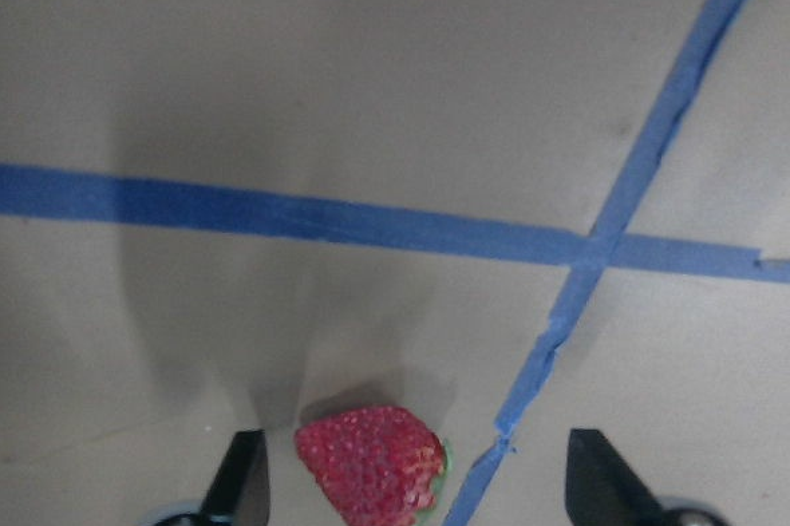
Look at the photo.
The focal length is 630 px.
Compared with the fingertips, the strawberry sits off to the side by 10 millimetres left.
